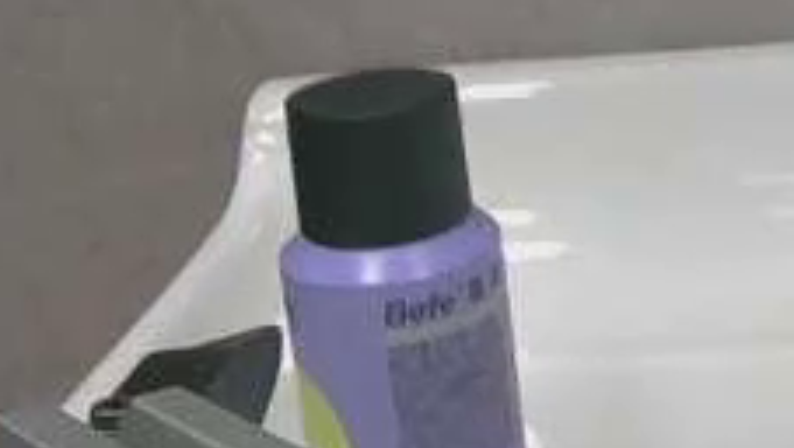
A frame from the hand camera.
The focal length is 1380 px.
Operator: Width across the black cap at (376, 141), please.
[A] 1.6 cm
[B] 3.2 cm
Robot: B
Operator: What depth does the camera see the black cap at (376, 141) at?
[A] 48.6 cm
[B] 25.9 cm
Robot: B
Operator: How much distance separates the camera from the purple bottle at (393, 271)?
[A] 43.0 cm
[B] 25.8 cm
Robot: B
